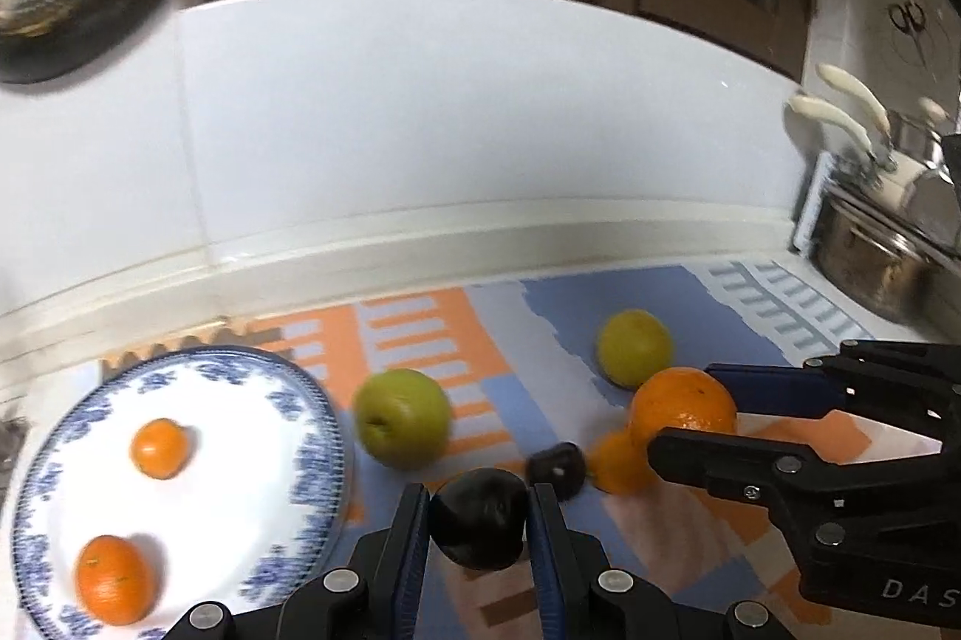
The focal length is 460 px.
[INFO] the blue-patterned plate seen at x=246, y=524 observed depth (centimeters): 18.8
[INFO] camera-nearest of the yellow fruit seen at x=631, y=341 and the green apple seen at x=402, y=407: green apple
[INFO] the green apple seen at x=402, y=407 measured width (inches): 1.8
